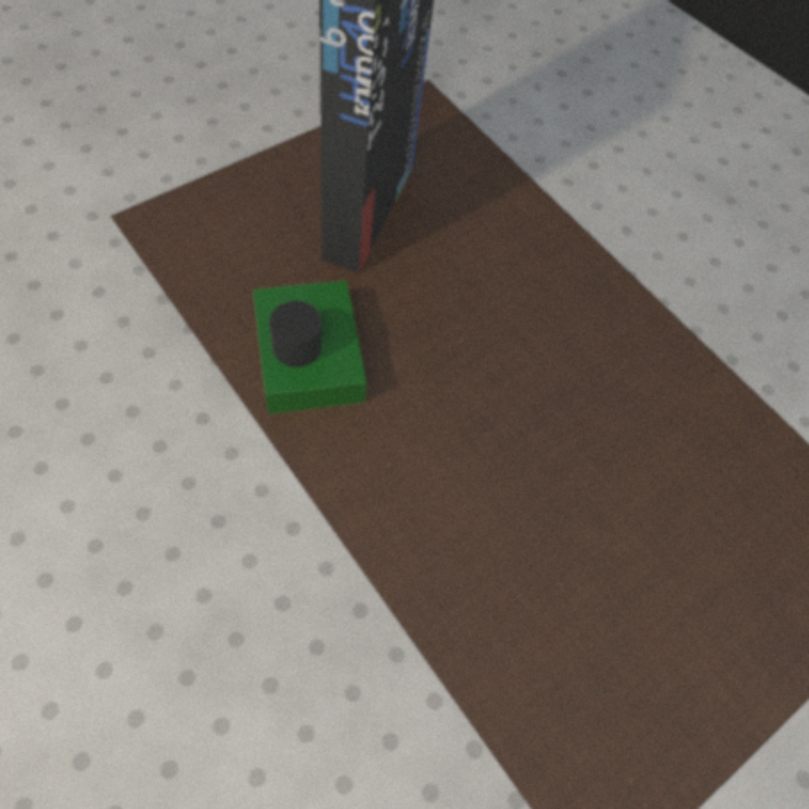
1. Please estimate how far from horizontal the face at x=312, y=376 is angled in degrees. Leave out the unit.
1
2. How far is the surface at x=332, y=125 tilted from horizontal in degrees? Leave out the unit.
90
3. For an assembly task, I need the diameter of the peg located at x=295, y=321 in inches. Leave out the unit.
0.9
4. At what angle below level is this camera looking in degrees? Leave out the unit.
60
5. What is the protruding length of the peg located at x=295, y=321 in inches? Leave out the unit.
0.8
